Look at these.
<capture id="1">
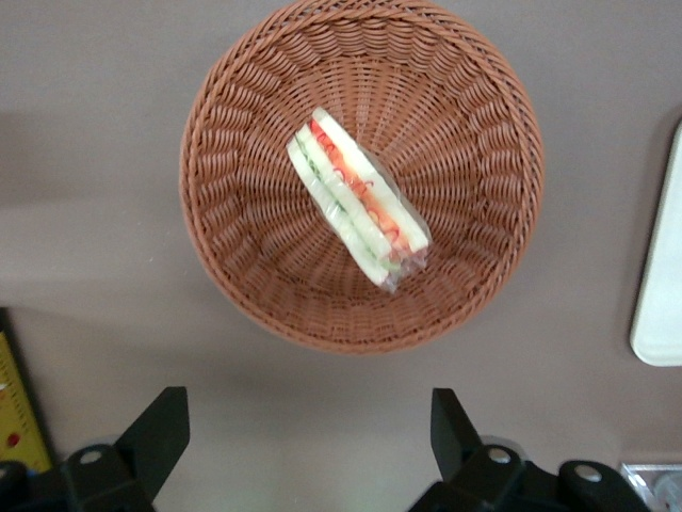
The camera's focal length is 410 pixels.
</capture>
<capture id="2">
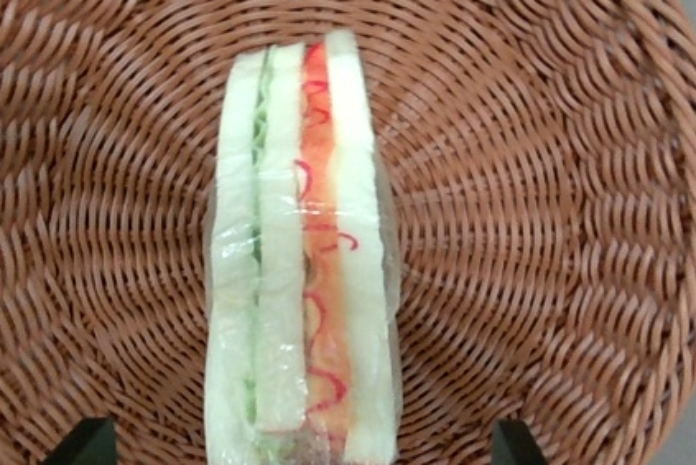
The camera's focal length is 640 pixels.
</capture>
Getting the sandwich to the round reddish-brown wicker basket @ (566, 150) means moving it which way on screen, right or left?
right
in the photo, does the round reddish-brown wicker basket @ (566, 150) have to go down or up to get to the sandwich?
down
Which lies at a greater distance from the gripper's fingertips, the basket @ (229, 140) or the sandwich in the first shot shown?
basket
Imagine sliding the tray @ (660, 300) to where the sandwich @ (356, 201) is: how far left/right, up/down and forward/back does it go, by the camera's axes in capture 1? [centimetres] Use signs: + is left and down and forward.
(+31.2, -8.2, -12.4)
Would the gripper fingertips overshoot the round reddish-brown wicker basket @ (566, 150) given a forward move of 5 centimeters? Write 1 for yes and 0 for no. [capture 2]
0
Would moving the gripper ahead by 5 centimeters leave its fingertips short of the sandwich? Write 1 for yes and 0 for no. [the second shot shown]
0
